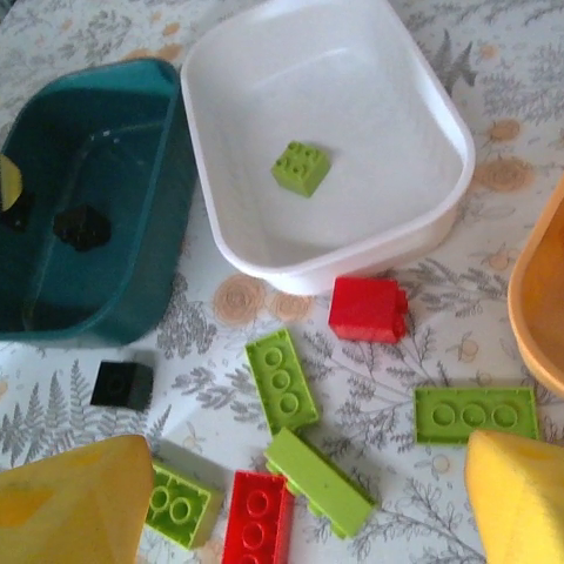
> As viewed from the wrist camera, by how much is the small lime brick @ 179,503 above or below the gripper's line (inches)?
You need 6.3 inches down.
> Quick sanity check: is the black cube closer than 20 inches to the end effector tips?
yes
> left or right to line up w/ the red studded brick @ 259,517?
Hmm, left.
> What is the remaining forward travel for the fingers to reach the lime square brick @ 302,168 (inches)?
Still 10.6 inches.
> Determine the axial distance between the fingertips and the lime six-stud brick @ 282,378. Report lengths in inches.
Approx. 6.7 inches.
> Report the horizontal and vertical correction that brings the gripper in line with the lime bar. Report lengths in inches.
About 0.3 inches right and 5.0 inches down.
> Determine if the end effector, advanced 3 inches along its pointing direction, would still be short of the lime three-stud plate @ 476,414.
yes
